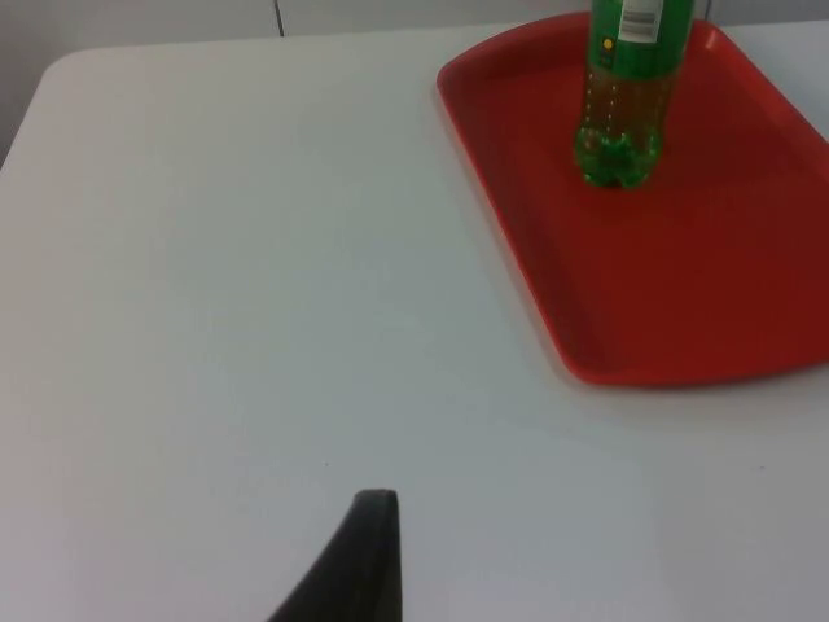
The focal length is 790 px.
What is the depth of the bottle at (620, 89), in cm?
51.7
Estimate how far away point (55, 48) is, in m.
0.733
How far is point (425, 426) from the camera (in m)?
0.459
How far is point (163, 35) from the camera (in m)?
0.731
